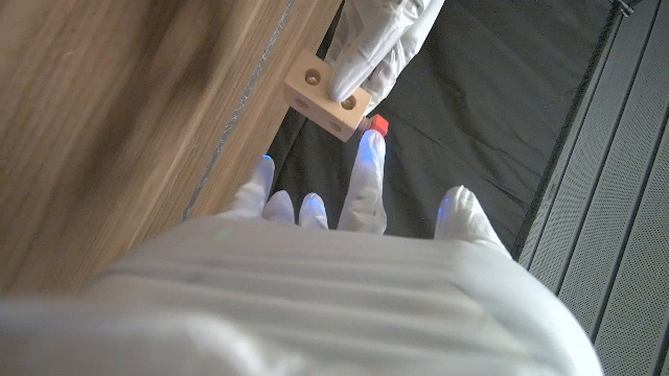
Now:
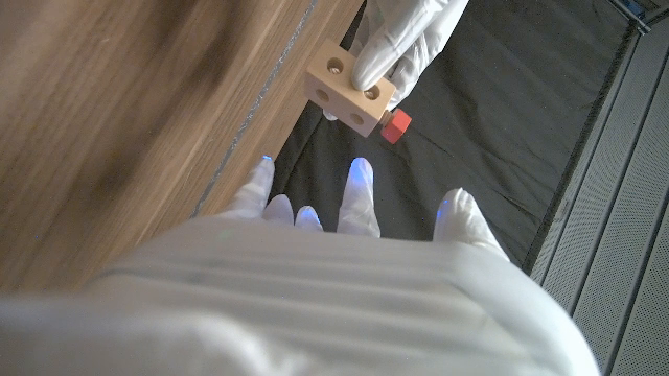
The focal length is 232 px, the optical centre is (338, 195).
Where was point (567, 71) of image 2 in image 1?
[552, 56]
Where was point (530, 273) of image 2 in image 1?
[518, 256]
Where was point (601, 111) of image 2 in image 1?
[585, 95]
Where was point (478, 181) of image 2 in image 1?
[468, 170]
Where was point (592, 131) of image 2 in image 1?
[576, 115]
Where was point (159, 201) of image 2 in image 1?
[144, 212]
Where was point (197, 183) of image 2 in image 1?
[183, 190]
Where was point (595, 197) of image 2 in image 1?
[579, 181]
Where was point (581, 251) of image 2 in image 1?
[567, 231]
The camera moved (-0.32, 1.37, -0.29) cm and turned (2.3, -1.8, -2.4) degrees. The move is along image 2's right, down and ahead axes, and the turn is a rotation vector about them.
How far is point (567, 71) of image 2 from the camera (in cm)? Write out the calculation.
Match in image 1: (552, 56)
Lens distortion: small, but non-square pixels can throw off triangulation
Depth: about 77.1 cm
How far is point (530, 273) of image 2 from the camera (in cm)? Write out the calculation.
Match in image 1: (518, 256)
Lens distortion: small
Without the rotation = (518, 256) rotated by (-2.3, 1.8, 2.4) degrees = (529, 276)
Disparity in y = 276 - 273 = 3 px, too small to triangulate
Depth: about 71.1 cm
